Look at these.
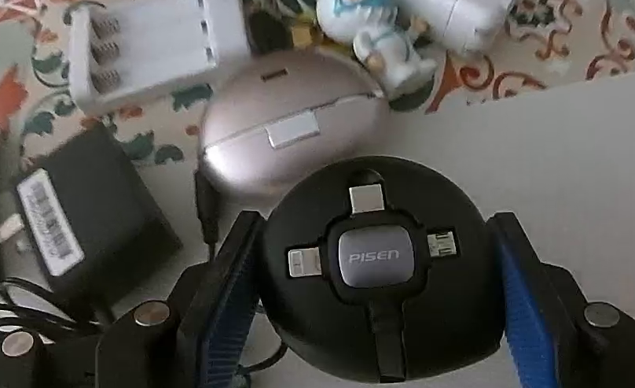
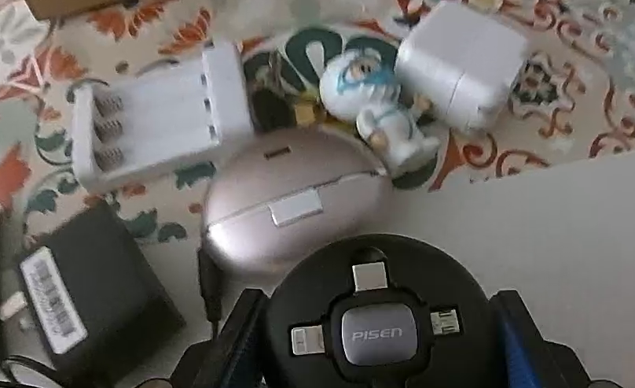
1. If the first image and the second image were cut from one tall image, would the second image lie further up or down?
Up
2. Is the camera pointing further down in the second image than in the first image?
No
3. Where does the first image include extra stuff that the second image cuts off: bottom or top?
Bottom
